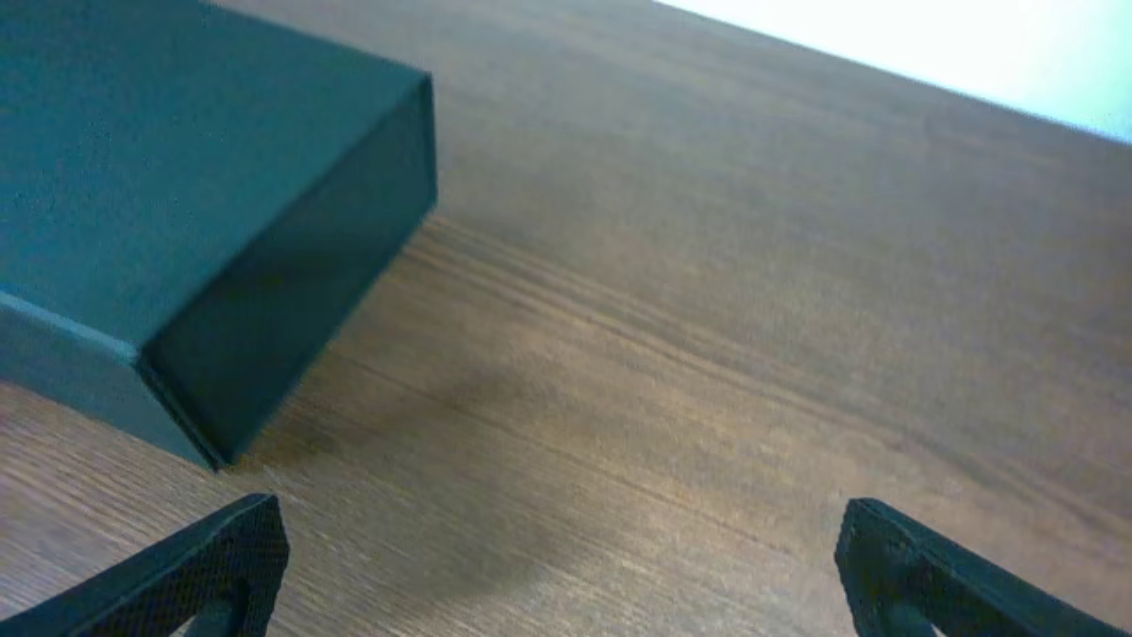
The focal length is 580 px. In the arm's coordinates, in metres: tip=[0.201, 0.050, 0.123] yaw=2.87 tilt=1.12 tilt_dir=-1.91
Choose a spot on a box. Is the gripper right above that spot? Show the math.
Box: at (218, 156)
Where the gripper would land: below the picture
Error right in the picture ≈ -0.127 m
Error up in the picture ≈ 0.154 m
Picture right, in the arm's axes = (cos(yaw), sin(yaw)) = (cos(2.87), sin(2.87)) = (-0.963, 0.268)
Picture up, in the arm's axes = (-sin(yaw), cos(yaw)) = (-0.268, -0.963)
Move = error right · picture right + error up · picture up = -0.127 · (-0.963, 0.268) + 0.154 · (-0.268, -0.963) = (0.081, -0.182) m
Goal = tip + move = (0.201, 0.050) + (0.081, -0.182) = (0.282, -0.132) m
Distance to move = √(0.081² + (-0.182)²) = 0.199 m
Lined up (within 0.02 m)? 0.199 ≥ 0.02, so no
